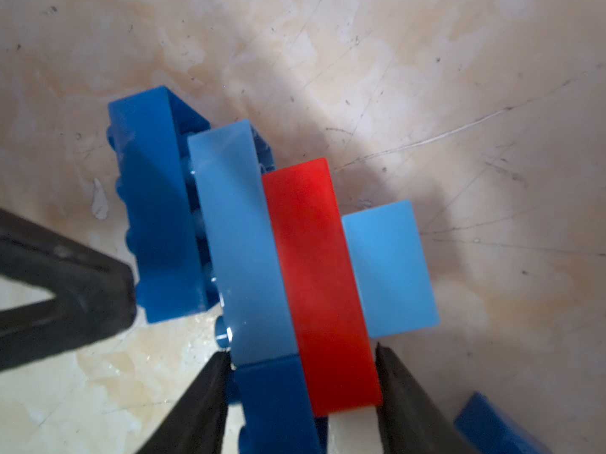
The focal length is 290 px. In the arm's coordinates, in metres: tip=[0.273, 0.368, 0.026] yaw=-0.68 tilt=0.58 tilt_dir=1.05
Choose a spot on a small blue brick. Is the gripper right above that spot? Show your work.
Small blue brick: pixel (280, 433)
Going straight down, the gripper lands at: (300, 374)
Gap right in the picture ≈ -0.004 m
Gap up in the picture ≈ -0.007 m
Picture right, in the arm's axes = (cos(yaw), sin(yaw)) = (cos(-0.68), sin(-0.68)) = (0.778, -0.629)
Picture up, in the arm's axes = (-sin(yaw), cos(yaw)) = (0.629, 0.778)
Move = gap right · picture right + gap up · picture up = -0.004 · (0.778, -0.629) + (-0.007) · (0.629, 0.778) = (-0.008, -0.003) m
Goal = tip + move = (0.273, 0.368) + (-0.008, -0.003) = (0.265, 0.365) m
Length of the move = √((-0.008)² + (-0.003)²) = 0.009 m
Lined up (within 0.02 m)? 0.009 < 0.02, so yes
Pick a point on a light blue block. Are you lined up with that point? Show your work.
Light blue block: pixel (394, 283)
Going straight down, the gripper lands at: (300, 374)
Gap right in the picture ≈ 0.027 m
Gap up in the picture ≈ 0.031 m
Picture right, in the arm's axes = (cos(yaw), sin(yaw)) = (cos(-0.68), sin(-0.68)) = (0.778, -0.629)
Picture up, in the arm's axes = (-sin(yaw), cos(yaw)) = (0.629, 0.778)
Move = gap right · picture right + gap up · picture up = 0.027 · (0.778, -0.629) + 0.031 · (0.629, 0.778) = (0.041, 0.007) m
Goal = tip + move = (0.273, 0.368) + (0.041, 0.007) = (0.314, 0.375) m
Length of the move = √(0.041² + 0.007²) = 0.042 m
Lined up (within 0.02 m)? 0.042 ≥ 0.02, so no
